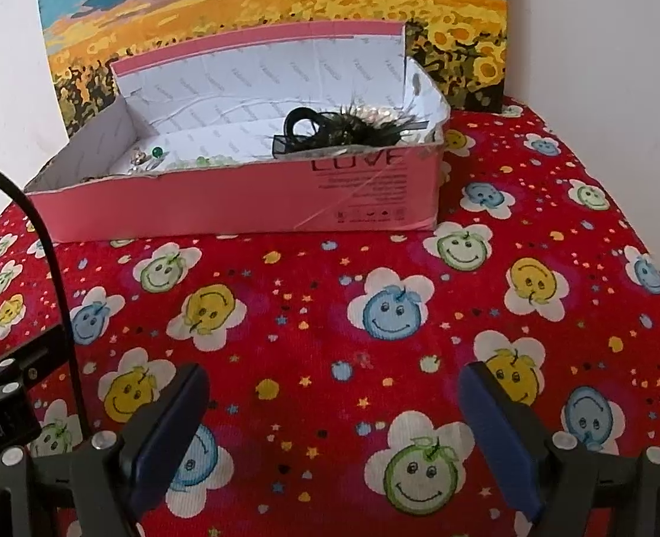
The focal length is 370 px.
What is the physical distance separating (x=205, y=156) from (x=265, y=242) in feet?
0.41

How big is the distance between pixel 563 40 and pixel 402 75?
222 millimetres

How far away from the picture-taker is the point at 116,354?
0.15 metres

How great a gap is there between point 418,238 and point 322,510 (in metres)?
0.14

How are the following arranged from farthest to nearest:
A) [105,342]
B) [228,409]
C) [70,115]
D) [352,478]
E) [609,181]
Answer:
[609,181]
[70,115]
[105,342]
[228,409]
[352,478]

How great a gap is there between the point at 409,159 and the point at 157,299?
147 mm

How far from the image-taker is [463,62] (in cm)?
28.9

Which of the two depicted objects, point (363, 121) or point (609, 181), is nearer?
point (363, 121)

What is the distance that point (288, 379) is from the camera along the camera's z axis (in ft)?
0.47

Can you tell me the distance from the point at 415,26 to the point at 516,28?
133 mm

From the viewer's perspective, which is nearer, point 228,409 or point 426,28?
point 228,409

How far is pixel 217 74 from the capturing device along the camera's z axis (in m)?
0.29

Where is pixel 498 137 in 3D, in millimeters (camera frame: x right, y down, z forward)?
(144, -112, 272)

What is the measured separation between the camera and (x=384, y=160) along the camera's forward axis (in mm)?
165

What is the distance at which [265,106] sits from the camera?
314 mm

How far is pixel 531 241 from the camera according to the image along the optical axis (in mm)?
184

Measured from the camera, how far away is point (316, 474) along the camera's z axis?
0.11 meters

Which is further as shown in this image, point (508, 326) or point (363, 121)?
point (363, 121)

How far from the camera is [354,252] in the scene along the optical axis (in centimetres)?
18.9

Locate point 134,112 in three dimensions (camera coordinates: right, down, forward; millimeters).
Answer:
(-202, -161, 312)

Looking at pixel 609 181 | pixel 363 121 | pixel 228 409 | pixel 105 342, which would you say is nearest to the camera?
pixel 228 409

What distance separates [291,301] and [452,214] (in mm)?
108

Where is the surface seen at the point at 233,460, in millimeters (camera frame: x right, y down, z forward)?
(-36, 72, 119)
